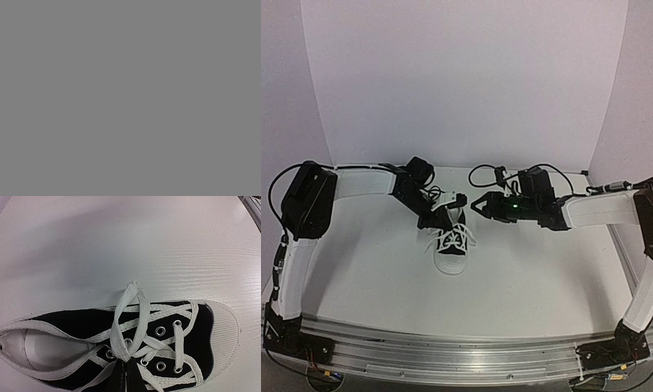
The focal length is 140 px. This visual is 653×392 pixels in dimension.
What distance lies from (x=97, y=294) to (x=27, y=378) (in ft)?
0.550

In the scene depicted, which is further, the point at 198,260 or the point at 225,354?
the point at 198,260

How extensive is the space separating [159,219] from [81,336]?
0.203m

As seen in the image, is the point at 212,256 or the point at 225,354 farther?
the point at 212,256

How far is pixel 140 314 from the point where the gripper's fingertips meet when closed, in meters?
0.039

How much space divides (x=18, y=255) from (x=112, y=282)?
0.658ft

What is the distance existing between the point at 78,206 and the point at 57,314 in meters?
0.223

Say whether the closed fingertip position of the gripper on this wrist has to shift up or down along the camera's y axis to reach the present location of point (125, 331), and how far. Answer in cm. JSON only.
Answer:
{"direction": "up", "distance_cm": 2.3}

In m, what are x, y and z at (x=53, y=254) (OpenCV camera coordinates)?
(-0.115, -0.058, 0.194)

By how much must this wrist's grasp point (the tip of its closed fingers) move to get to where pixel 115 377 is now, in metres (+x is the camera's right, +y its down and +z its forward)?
(-0.006, -0.006, -0.027)

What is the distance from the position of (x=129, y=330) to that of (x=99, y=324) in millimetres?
23

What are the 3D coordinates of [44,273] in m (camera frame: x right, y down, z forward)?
(-0.125, -0.027, 0.185)

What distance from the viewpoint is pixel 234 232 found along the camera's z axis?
18.9 centimetres

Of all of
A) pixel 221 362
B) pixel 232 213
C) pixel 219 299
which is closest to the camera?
pixel 221 362

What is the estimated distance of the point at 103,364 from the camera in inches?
3.86

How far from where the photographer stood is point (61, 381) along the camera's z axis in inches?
3.86

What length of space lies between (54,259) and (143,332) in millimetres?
174

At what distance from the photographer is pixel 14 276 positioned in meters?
0.190

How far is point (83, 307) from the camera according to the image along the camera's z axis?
166 mm

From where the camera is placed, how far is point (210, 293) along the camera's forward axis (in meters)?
0.161

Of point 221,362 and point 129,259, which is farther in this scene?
point 129,259

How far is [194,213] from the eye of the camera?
0.203 m

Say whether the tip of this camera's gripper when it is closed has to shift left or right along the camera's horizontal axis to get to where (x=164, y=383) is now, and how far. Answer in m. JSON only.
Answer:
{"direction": "right", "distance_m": 0.032}

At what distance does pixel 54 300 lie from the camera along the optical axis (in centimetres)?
17.2

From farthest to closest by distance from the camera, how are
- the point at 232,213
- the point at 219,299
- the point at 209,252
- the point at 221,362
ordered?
the point at 232,213 > the point at 209,252 > the point at 219,299 > the point at 221,362

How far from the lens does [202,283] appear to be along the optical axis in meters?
0.166

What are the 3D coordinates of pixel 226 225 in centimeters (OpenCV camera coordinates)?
(18.9, -12.5, 19.5)
